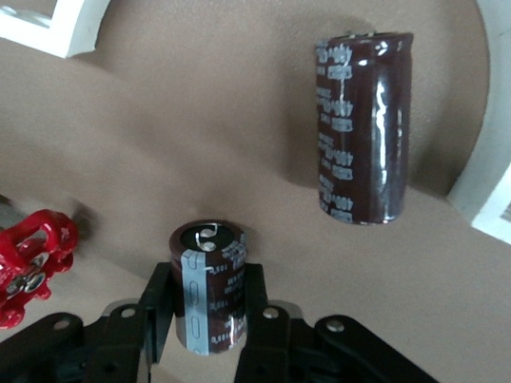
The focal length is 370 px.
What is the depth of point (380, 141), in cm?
11.7
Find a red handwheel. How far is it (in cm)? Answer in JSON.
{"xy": [5, 269], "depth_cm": 12.2}
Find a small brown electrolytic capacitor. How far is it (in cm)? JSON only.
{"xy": [209, 293], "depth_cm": 13.9}
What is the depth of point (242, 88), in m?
0.140
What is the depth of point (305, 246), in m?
0.161
